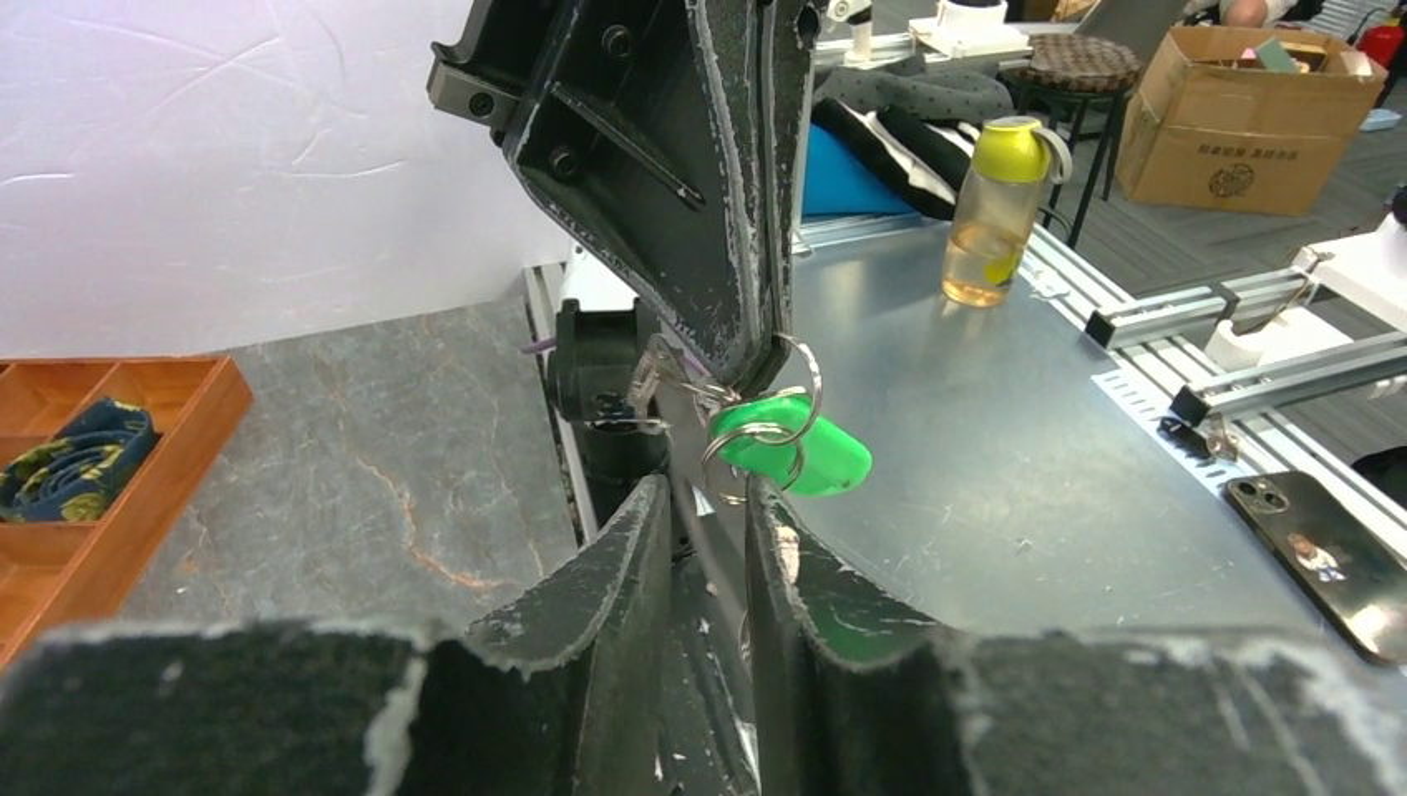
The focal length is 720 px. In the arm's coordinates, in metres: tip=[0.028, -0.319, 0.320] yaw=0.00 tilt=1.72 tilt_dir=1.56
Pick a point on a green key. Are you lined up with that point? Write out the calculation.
Green key: at (764, 463)
Spot straight below the gripper: below the image
Offset right in the image: about 0.012 m
Offset up in the image: about 0.003 m
Image right, in the arm's axes = (cos(yaw), sin(yaw)) = (cos(0.00), sin(0.00)) = (1.000, 0.000)
Image up, in the arm's axes = (-sin(yaw), cos(yaw)) = (0.000, 1.000)
Move = offset right * image right + offset up * image up = 0.012 * (1.000, 0.000) + 0.003 * (0.000, 1.000) = (0.012, 0.003) m
Goal = tip + move = (0.028, -0.319) + (0.012, 0.003) = (0.040, -0.316) m
Distance to move = sqrt(0.012^2 + 0.003^2) = 0.012 m
Lined up (within 0.02 m)? 0.012 < 0.02, so yes
